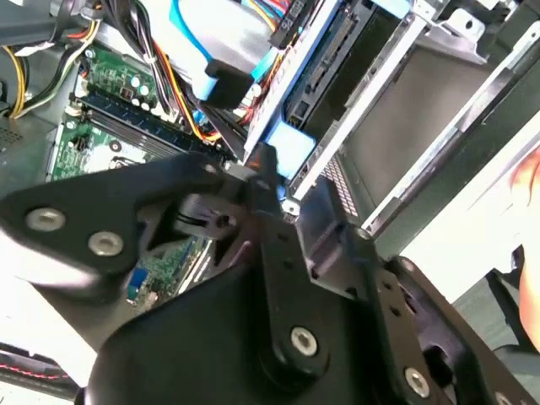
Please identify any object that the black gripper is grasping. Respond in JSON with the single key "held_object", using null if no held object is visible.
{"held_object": null}

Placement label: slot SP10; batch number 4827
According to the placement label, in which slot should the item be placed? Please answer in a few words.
Slot SP10

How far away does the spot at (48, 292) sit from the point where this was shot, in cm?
6.3

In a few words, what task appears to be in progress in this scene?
Working inside a desktop computer

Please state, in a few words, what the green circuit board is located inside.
An open computer case

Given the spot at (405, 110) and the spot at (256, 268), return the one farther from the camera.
spot at (405, 110)

